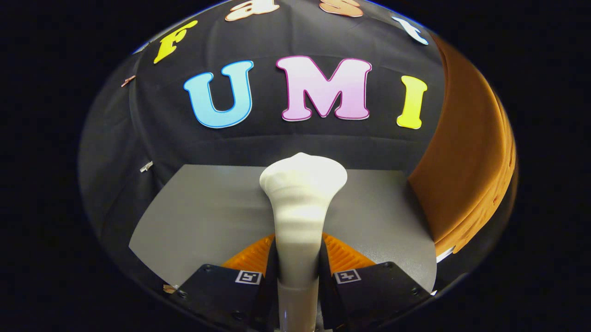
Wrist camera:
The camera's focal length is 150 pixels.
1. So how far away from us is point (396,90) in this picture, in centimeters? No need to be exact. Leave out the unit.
44
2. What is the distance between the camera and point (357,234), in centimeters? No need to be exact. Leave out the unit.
18
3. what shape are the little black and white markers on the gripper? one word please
square
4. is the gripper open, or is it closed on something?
it looks closed around a pale, bone-shaped object.
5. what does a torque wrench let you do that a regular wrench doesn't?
it lets you tighten a bolt to a specific torque so you don't over- or under-tighten it.
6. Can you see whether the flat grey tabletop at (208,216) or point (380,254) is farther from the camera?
flat grey tabletop at (208,216)
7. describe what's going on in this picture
a gripper with black and orange parts is holding a pale object with a flared, rounded end over a flat grey surface. behind it is a black cloth backdrop with colorful letters on it, and there's something brown and curved-looking on the right. the view is through a fisheye lens, so the corners are black.
